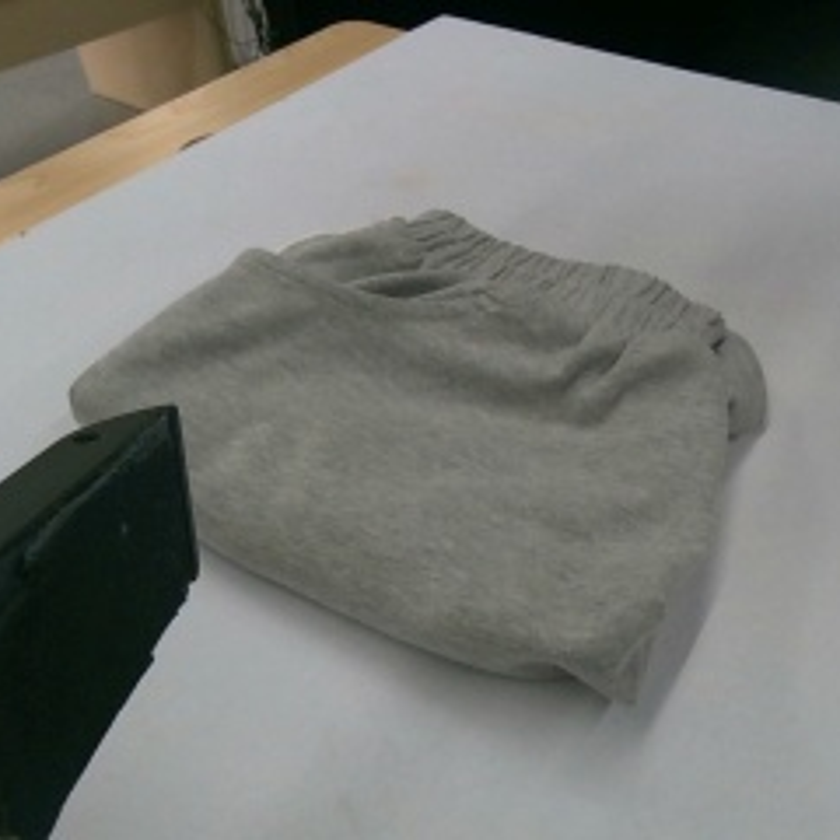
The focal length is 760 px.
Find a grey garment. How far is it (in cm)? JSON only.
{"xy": [467, 404], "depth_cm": 28.5}
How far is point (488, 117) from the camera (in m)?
0.496
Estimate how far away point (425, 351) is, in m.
0.288
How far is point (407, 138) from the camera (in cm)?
47.5
